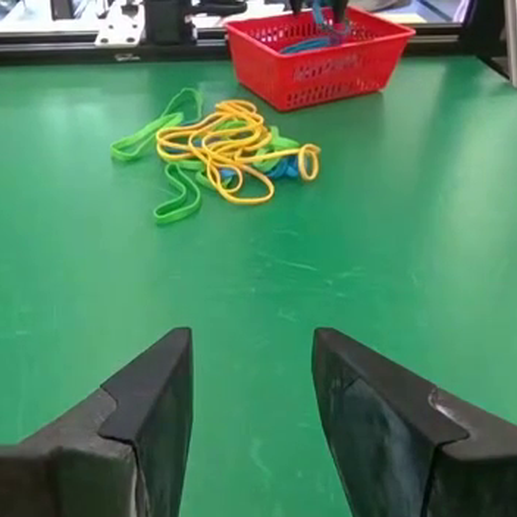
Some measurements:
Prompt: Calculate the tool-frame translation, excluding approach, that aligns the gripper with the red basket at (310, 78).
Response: Right 81 mm, up 71 mm.

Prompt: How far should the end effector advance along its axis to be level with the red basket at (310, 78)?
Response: 366 mm.

